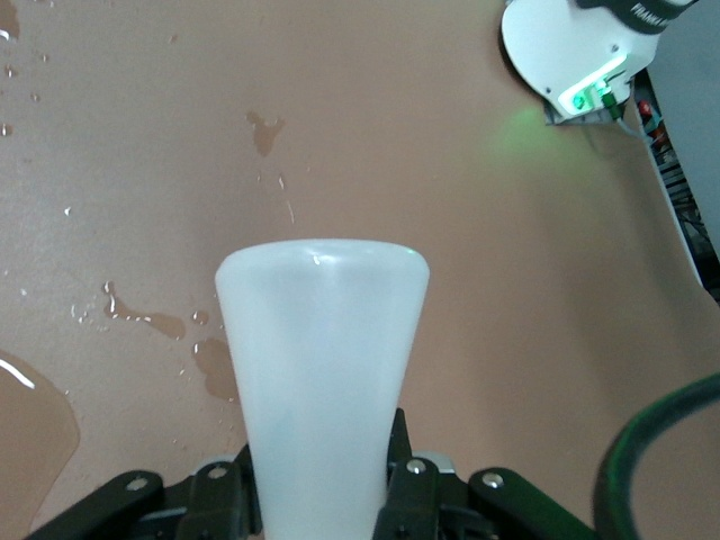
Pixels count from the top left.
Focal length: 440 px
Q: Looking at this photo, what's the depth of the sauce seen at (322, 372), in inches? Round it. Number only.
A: 5
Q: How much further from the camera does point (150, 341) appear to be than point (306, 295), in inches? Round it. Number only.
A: 7
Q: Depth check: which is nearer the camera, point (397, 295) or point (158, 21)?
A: point (397, 295)
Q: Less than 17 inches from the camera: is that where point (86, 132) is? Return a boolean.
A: true
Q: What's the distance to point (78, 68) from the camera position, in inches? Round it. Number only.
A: 12
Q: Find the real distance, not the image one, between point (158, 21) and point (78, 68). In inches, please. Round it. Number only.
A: 3
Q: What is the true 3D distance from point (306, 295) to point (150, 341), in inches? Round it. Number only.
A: 9
